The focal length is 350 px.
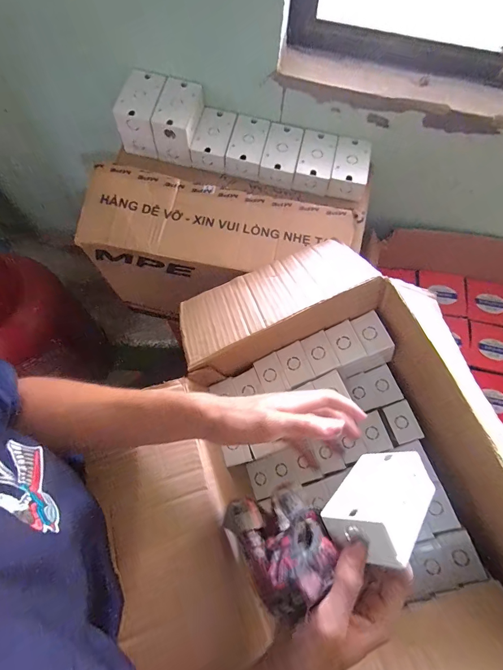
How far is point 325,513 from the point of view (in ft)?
1.019

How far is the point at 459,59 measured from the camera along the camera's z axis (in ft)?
1.920

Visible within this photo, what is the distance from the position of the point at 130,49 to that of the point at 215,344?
37.8cm

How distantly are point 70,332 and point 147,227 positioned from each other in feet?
2.168

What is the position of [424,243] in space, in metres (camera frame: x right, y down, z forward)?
(0.410, -0.217, 0.820)

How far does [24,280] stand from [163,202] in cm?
63.8

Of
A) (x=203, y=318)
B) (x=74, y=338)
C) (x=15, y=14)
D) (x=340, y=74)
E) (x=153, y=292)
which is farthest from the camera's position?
(x=74, y=338)

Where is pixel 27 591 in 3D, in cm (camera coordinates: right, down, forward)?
(-14.4, 16.5, 22.2)

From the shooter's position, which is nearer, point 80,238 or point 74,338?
point 80,238

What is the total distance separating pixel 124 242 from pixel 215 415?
15.17 inches

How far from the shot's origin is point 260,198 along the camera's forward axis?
608 mm

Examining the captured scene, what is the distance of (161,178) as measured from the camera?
1.980 ft

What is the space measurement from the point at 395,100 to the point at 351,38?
0.125 m

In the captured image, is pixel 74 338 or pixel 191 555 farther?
pixel 74 338

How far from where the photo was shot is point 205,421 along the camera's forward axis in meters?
0.343

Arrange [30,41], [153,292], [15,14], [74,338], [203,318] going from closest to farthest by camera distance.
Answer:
[15,14] → [30,41] → [203,318] → [153,292] → [74,338]

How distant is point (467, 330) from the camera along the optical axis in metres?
0.874

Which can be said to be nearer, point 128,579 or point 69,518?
point 69,518

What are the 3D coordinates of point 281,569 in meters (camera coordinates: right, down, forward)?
(0.025, 0.195, 0.286)

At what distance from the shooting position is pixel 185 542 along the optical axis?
39.2 centimetres

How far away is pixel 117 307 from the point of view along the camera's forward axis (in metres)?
1.109

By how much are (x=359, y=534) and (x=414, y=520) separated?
0.168 ft

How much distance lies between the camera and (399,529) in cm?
28.4
